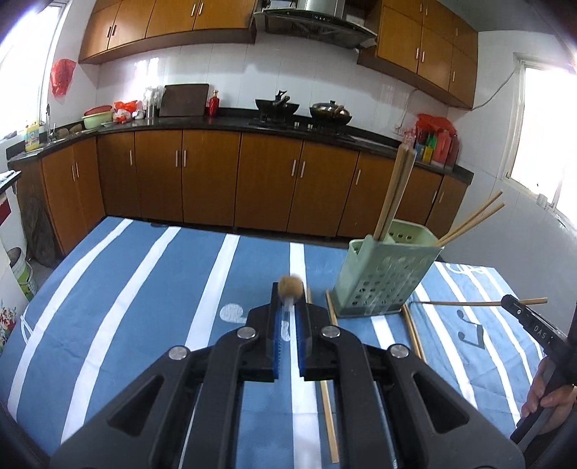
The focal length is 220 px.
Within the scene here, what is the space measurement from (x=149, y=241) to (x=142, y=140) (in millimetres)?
1202

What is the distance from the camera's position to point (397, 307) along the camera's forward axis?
327mm

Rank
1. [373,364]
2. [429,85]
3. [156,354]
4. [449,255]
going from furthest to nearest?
[449,255], [429,85], [156,354], [373,364]

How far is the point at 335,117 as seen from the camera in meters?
1.356

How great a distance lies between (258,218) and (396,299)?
4.218ft

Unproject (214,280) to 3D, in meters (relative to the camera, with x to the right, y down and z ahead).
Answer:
(-0.117, 0.072, 0.333)

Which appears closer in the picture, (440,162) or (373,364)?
(373,364)

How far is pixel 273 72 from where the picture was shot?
1.443 metres

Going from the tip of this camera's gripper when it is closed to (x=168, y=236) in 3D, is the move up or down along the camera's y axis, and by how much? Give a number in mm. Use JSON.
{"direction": "up", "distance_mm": 33}

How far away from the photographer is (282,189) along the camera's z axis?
1.423 m

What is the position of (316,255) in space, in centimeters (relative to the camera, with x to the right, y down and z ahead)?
(5.7, 3.9, 43.8)

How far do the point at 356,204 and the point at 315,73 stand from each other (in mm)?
1145

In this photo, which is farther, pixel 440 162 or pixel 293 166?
pixel 440 162

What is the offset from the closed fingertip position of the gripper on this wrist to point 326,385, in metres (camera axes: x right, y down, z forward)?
(0.045, 0.139, 0.082)

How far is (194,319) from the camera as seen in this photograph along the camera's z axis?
0.869 feet

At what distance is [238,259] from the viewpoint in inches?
15.27

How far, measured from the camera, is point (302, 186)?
1420mm

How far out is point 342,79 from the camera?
1495mm

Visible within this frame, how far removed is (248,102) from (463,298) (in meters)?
1.863

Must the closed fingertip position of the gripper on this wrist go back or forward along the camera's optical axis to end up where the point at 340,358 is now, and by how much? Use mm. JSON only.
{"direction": "back", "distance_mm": 66}

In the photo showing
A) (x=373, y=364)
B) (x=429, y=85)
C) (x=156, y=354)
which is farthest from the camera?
(x=429, y=85)

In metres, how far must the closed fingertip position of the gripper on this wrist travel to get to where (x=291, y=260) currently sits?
0.282

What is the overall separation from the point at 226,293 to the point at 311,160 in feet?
3.871

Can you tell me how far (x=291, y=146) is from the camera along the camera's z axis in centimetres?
127.3

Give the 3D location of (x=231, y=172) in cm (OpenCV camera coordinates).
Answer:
(-35.6, -39.4, 133.0)

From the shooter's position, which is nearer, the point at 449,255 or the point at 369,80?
the point at 369,80

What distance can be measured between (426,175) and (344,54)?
1223 millimetres
